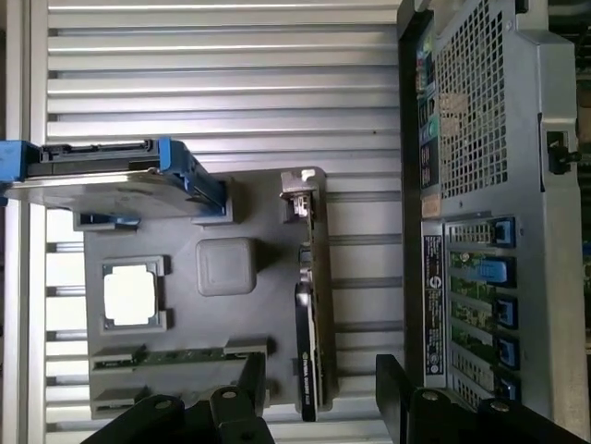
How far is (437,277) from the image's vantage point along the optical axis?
0.311 m

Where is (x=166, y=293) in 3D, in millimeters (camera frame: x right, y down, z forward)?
(-113, 59, 320)

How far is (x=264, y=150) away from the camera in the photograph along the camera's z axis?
33.6 cm

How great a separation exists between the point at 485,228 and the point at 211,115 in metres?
0.251

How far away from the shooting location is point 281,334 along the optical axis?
32.1cm

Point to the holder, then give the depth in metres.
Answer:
(272, 278), 0.324 metres

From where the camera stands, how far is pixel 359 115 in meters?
0.338

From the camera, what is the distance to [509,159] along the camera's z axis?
0.185m

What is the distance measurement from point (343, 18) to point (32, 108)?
302 mm

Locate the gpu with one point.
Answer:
(310,314)

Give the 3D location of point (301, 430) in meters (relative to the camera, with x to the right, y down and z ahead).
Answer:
(0.006, 0.183, 0.324)

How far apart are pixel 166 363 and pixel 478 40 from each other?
0.320 meters

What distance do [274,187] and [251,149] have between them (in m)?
0.042

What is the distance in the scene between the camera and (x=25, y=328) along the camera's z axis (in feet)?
1.067

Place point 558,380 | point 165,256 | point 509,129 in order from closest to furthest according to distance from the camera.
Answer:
point 558,380 < point 509,129 < point 165,256

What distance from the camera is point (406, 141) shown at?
1.037ft

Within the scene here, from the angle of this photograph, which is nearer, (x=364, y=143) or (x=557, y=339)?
(x=557, y=339)

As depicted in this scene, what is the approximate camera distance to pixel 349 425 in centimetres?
32.3

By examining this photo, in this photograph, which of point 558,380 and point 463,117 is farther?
point 463,117
